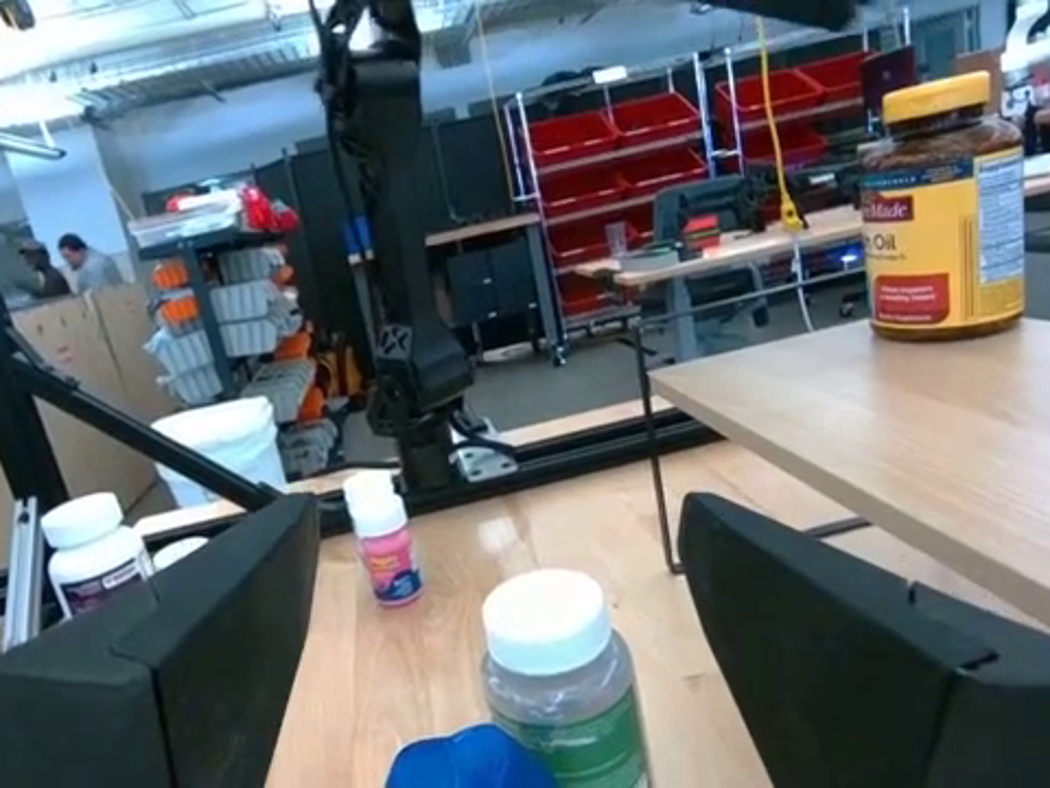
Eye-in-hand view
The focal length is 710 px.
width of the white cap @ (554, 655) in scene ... 2.0 inches
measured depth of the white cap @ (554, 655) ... 10.5 inches
